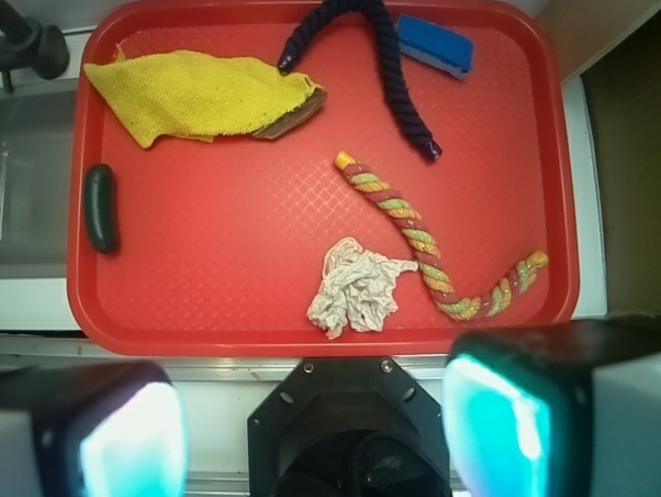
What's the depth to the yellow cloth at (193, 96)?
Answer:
Approx. 265mm
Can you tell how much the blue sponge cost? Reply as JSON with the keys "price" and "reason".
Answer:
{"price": null, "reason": "I can't tell what the sponge cost from a photo."}
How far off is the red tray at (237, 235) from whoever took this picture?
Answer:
Approx. 284mm
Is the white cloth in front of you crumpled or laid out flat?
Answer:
The white cloth is crumpled.
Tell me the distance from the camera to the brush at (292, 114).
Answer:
Approx. 280mm
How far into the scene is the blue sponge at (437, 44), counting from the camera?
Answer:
Approx. 300mm
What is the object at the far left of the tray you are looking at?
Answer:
A dark green pickle or cucumber
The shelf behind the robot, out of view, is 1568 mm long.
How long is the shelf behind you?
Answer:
1568 mm
